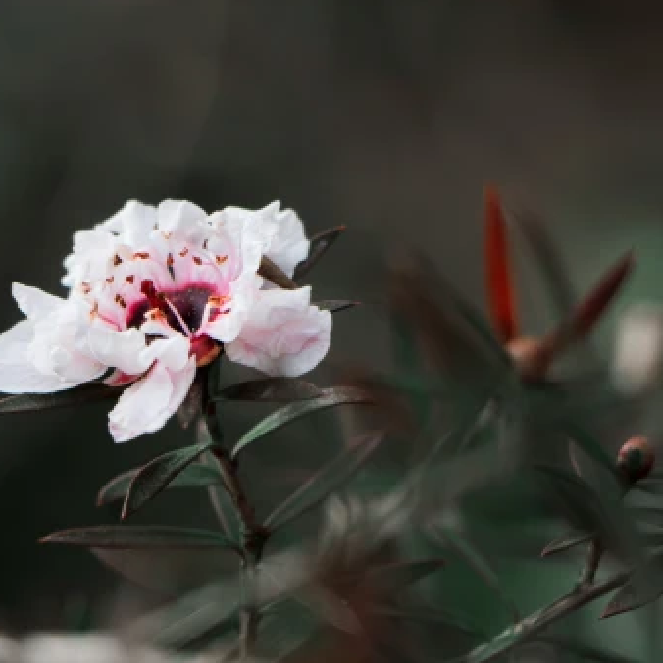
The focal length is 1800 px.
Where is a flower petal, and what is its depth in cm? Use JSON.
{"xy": [16, 363], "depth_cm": 9.8}
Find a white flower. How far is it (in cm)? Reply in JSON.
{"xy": [163, 310], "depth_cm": 10.2}
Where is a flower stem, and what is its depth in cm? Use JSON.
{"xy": [252, 558], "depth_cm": 10.0}
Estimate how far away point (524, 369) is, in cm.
10.9
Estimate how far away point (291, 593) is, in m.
0.097
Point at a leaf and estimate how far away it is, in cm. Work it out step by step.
Pixel: (138, 538)
Edges: (42, 538), (234, 544)
Size in pixels = √((234 - 42)² + (544 - 538)²) = 192 px
Real size ≈ 1.1 cm
Depth = focal length · real size / size in pixels = 1800 · 1.1 / 192 = 10.3 cm
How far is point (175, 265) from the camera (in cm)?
10.0
